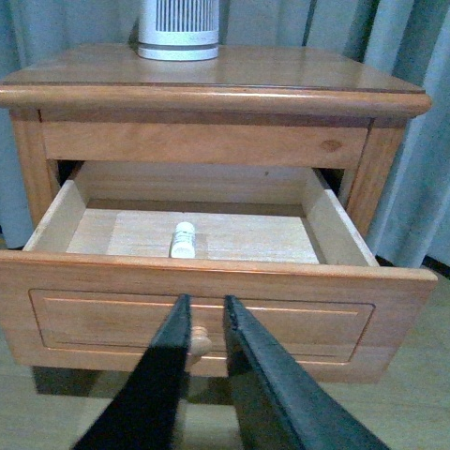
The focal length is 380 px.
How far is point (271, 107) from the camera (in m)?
0.379
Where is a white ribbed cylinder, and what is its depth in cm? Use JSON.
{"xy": [179, 28], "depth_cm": 51.4}
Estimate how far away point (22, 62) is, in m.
0.712
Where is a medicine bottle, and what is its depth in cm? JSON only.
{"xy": [182, 240], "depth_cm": 42.2}
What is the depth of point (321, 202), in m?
0.469
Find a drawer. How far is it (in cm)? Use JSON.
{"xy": [59, 272], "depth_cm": 29.1}
